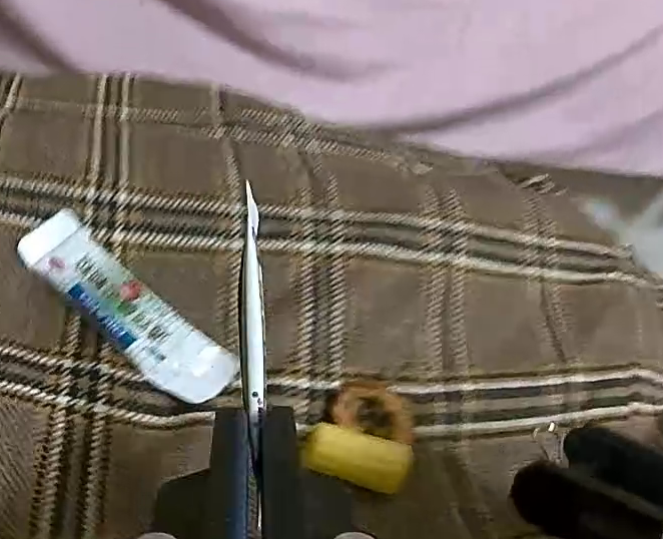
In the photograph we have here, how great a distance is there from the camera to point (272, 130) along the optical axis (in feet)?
0.85

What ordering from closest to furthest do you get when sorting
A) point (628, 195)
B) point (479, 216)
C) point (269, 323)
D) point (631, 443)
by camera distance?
point (631, 443) → point (269, 323) → point (479, 216) → point (628, 195)

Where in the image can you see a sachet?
(252, 287)

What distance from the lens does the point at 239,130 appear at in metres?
0.25

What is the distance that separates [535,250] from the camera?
258mm

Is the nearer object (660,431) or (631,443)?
(631,443)

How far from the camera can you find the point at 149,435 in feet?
0.51

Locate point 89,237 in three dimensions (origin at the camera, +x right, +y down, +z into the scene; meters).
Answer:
(-0.079, -0.010, 0.191)

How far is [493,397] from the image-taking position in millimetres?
213

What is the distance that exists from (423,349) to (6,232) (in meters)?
0.15

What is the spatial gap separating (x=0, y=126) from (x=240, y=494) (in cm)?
17.7

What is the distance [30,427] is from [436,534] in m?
0.12

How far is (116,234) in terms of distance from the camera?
0.20 metres

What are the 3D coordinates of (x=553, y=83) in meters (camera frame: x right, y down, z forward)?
(0.358, -0.290, 0.904)

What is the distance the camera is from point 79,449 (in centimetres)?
14.1

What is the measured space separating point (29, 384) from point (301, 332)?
0.285ft

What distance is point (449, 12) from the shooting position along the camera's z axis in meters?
0.82

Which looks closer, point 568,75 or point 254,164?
point 254,164
